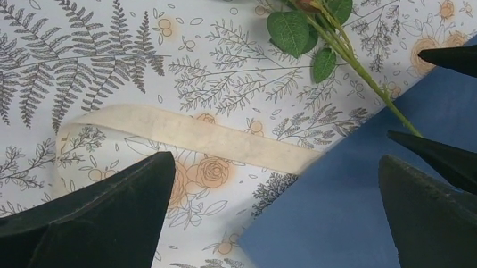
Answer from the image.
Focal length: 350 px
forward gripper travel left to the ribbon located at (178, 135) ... 85 millimetres
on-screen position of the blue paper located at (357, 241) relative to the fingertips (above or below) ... below
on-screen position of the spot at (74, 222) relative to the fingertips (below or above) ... below
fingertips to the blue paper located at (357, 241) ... 222 millimetres
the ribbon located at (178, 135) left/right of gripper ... left
